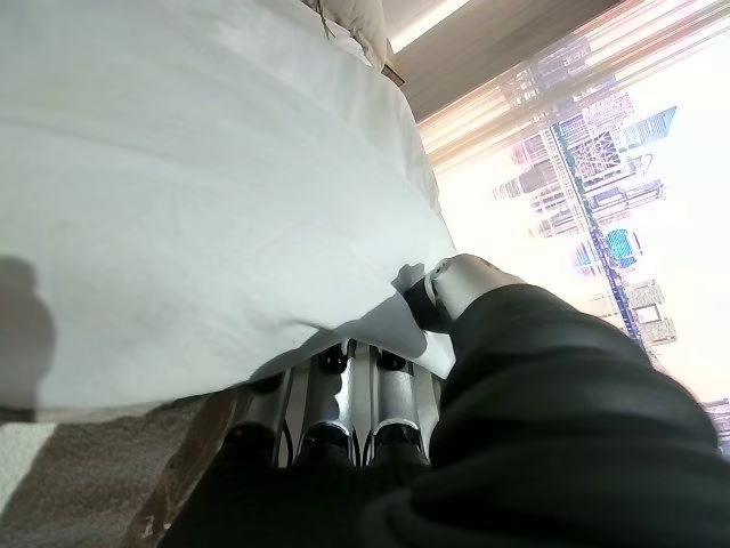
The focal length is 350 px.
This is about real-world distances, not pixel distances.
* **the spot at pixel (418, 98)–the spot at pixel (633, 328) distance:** 2.22 metres.
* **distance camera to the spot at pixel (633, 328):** 2.25 metres.
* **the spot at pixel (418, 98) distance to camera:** 2.78 metres.
